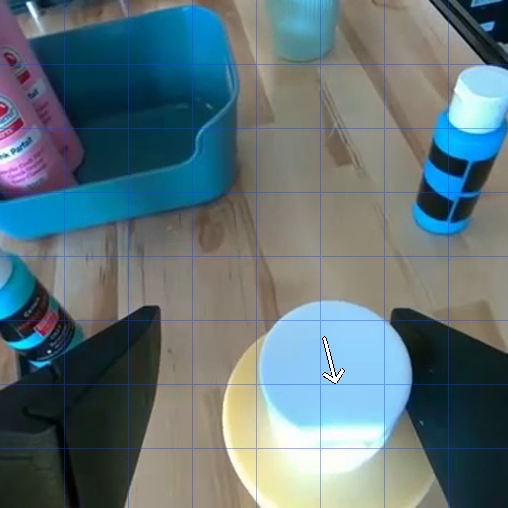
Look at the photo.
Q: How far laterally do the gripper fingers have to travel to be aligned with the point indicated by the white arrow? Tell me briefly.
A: My estimate is 0.7 cm right.
